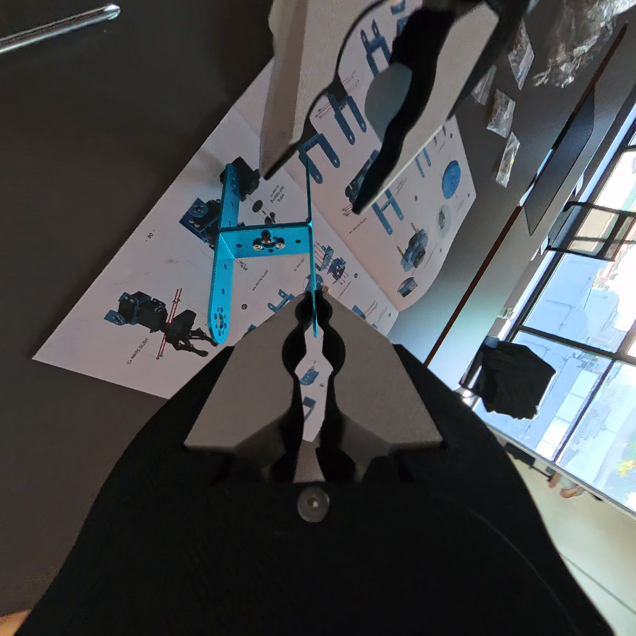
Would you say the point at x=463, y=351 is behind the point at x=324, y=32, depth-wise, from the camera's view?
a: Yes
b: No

a

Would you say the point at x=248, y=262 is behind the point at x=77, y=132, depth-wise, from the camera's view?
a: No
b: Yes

b

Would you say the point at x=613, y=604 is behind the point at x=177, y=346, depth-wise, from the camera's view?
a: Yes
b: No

a

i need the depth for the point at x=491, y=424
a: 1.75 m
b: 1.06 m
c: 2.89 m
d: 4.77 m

c

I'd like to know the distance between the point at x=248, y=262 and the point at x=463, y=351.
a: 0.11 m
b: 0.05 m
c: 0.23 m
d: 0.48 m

d

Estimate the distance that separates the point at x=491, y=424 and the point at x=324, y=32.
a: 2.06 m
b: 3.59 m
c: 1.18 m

b

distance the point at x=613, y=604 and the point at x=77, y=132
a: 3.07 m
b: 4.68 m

a

